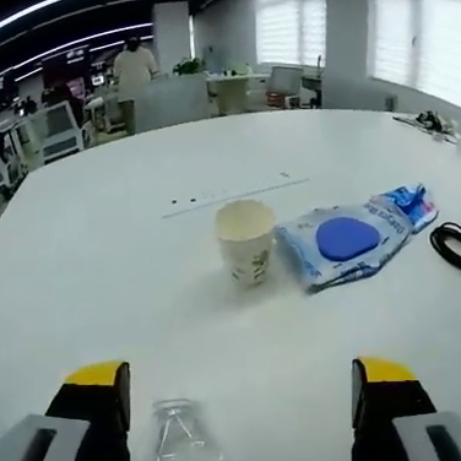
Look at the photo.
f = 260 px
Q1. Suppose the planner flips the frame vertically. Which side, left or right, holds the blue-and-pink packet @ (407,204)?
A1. right

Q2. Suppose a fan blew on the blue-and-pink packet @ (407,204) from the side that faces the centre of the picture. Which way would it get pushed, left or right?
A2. right

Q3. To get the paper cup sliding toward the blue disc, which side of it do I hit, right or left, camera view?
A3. left

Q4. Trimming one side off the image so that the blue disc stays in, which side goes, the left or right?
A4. left

